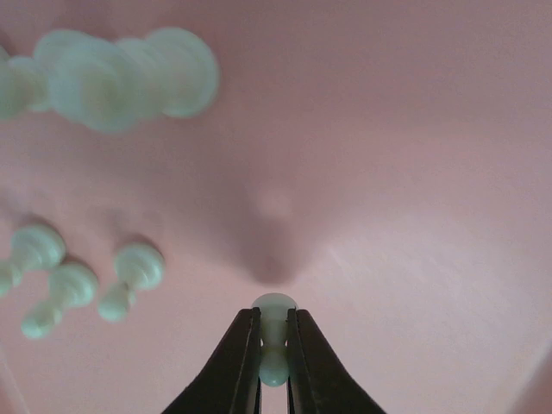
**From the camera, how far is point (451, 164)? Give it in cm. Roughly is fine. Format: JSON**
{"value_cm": 9}

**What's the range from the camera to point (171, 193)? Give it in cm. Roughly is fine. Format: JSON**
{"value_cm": 10}

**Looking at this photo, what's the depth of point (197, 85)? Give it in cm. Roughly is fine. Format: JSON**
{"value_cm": 8}

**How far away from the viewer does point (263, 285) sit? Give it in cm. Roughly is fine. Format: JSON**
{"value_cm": 11}

